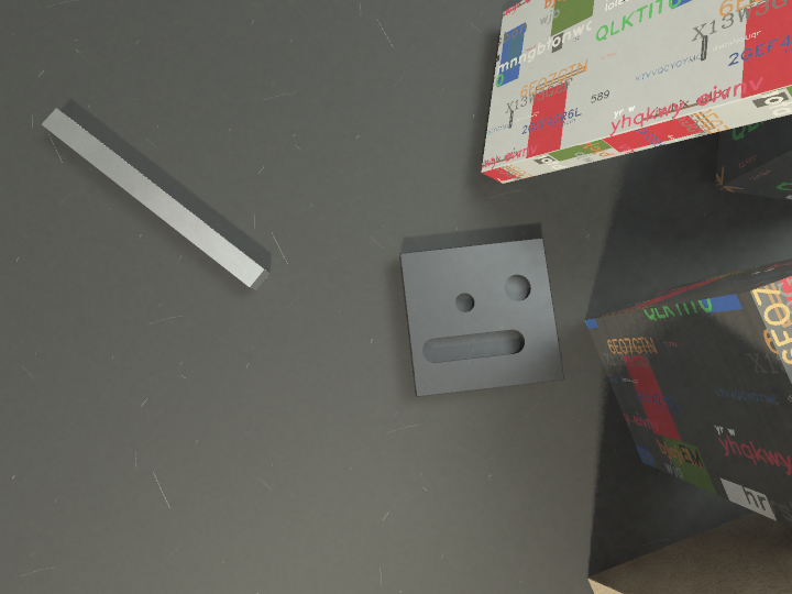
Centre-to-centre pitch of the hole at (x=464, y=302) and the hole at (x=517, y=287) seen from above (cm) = 3
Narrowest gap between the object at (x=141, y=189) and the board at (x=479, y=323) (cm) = 8
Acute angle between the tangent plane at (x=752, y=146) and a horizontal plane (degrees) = 90
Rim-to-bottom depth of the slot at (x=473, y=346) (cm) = 1
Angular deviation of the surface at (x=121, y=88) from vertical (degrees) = 90
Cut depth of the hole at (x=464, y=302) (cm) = 1
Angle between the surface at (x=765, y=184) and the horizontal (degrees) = 90
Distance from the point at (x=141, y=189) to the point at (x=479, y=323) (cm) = 21
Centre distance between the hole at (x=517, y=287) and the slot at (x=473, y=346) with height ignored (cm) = 4
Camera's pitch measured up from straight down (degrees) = 7
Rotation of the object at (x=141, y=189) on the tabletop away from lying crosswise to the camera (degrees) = 38
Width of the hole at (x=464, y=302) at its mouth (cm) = 1
